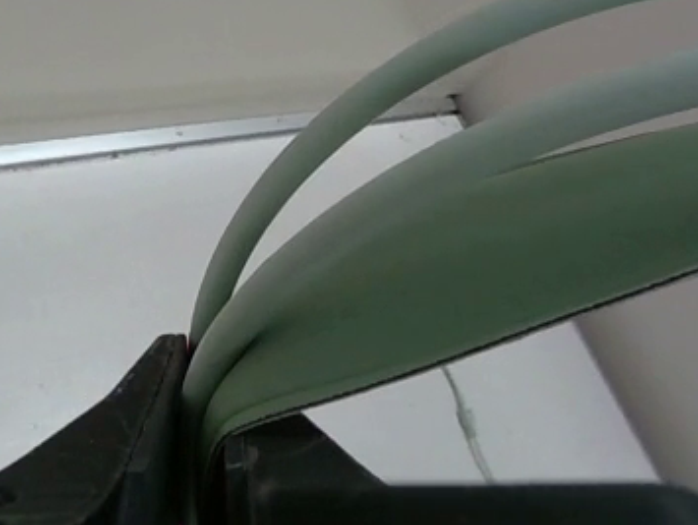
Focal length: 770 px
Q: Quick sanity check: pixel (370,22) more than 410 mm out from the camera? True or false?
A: True.
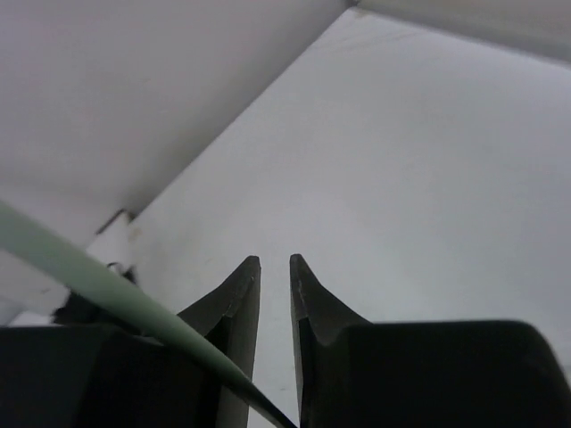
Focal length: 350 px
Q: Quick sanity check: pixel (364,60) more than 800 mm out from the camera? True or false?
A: False.
